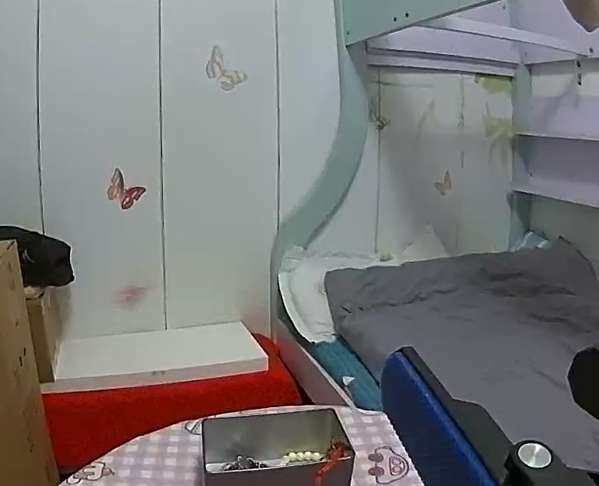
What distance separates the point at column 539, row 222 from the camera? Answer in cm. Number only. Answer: 201.3
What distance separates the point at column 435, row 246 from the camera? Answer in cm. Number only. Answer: 192.8
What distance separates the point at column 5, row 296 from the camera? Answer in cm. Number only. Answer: 86.7
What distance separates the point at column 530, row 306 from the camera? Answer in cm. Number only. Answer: 141.8
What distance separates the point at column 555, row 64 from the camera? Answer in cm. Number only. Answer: 178.2
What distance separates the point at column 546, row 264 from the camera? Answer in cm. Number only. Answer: 165.6
